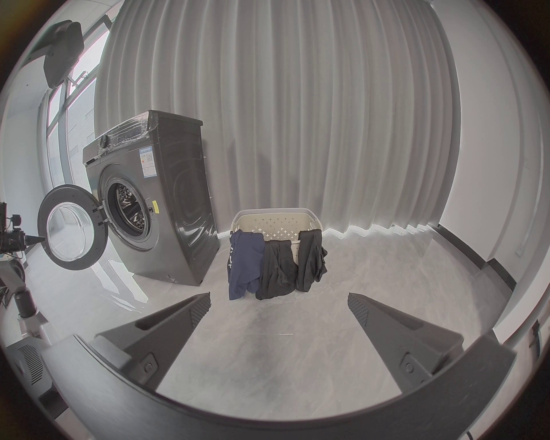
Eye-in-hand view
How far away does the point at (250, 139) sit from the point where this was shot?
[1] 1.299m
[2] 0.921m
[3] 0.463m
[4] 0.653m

2

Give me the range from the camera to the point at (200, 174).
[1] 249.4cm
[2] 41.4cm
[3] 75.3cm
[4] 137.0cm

3

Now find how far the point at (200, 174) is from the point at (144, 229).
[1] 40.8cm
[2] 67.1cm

1

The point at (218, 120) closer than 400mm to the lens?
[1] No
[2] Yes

1

